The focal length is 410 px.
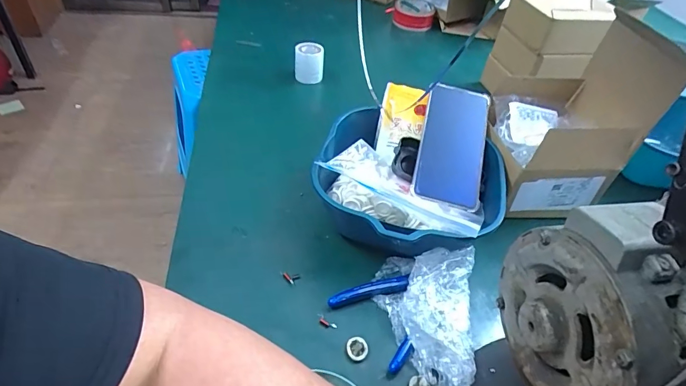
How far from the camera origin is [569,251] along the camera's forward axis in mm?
261

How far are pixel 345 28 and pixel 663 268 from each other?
2.493 feet

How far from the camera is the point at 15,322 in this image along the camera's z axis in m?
0.188

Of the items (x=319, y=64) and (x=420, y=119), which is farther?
(x=319, y=64)

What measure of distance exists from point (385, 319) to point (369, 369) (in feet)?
0.168

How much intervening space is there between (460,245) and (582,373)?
0.578ft

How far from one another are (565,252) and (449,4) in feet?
2.439

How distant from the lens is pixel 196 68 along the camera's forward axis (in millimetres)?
1276

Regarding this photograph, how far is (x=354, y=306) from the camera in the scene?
1.340ft

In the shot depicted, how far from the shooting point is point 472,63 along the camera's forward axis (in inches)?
35.49

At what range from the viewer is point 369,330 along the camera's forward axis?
1.265 ft

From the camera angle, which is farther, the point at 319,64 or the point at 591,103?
the point at 319,64

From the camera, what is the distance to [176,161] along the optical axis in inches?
63.61

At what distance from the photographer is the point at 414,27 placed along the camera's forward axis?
35.61 inches

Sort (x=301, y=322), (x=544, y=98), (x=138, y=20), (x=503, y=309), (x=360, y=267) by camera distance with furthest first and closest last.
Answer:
(x=138, y=20)
(x=544, y=98)
(x=360, y=267)
(x=301, y=322)
(x=503, y=309)

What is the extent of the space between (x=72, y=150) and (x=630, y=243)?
5.790 feet

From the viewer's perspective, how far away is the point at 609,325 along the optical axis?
228 mm

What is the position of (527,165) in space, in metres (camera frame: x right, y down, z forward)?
(0.201, -0.030, 0.451)

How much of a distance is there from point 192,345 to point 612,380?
240 mm

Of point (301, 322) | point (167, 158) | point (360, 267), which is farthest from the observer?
point (167, 158)

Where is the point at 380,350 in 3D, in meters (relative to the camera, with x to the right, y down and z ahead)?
(0.033, 0.142, 0.372)

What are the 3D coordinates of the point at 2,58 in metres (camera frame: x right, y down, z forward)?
(-1.544, -0.608, 1.877)
